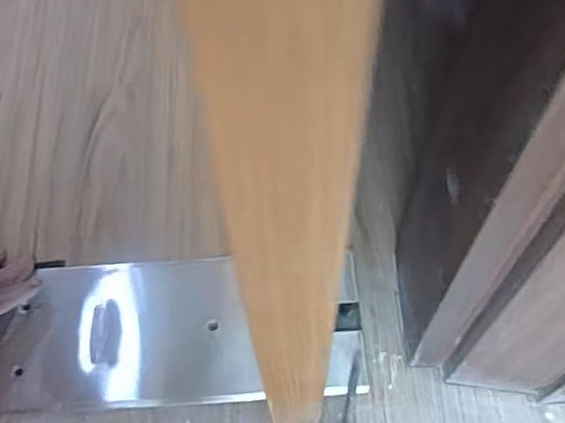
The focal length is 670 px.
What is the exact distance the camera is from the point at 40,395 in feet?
1.83

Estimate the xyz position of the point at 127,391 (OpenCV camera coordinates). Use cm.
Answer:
(-13.0, 15.0, 55.9)

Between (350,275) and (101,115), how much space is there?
31.0cm

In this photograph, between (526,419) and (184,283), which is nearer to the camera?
(526,419)

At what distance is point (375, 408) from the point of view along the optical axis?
1.792 feet

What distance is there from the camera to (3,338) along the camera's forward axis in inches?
22.79

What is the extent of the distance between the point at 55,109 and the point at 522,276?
51.6 centimetres

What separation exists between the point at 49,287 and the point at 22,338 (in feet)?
0.16

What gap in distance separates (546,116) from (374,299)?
355 mm

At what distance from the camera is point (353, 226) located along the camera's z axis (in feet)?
2.09

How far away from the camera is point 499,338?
0.43m

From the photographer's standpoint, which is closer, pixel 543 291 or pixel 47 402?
pixel 543 291

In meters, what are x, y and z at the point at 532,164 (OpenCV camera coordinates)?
(0.102, -0.019, 0.277)

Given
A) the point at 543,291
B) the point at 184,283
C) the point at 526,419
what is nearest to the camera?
the point at 543,291

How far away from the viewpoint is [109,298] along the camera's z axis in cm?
59.5

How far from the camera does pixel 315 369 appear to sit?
1.132 ft

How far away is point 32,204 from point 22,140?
7.6 cm

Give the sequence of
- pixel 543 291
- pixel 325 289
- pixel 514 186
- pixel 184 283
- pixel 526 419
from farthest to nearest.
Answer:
1. pixel 184 283
2. pixel 526 419
3. pixel 543 291
4. pixel 514 186
5. pixel 325 289

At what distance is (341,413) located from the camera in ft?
1.77

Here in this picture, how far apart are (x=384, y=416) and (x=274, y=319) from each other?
307 mm

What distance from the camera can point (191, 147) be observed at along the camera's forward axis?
66.6 centimetres

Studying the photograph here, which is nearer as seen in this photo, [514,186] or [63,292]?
[514,186]

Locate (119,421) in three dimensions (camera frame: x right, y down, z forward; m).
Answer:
(-0.133, 0.172, 0.548)
